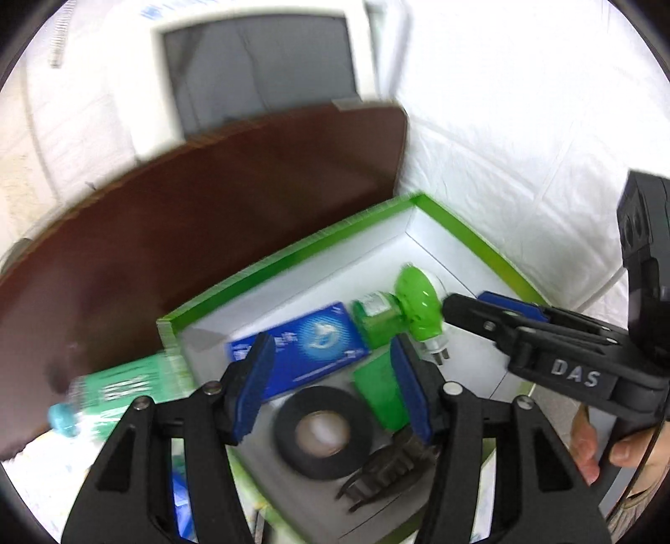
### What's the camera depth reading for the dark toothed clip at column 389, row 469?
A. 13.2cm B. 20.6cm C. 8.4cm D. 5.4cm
A

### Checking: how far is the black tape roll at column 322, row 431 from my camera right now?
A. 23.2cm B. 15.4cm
B

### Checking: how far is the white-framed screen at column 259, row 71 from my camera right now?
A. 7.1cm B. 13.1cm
B

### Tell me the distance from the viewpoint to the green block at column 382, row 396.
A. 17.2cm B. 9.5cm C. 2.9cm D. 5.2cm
A

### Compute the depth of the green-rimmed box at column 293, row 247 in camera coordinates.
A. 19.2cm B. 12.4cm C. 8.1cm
A

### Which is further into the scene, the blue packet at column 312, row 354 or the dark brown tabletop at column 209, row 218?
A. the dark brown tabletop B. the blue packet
B

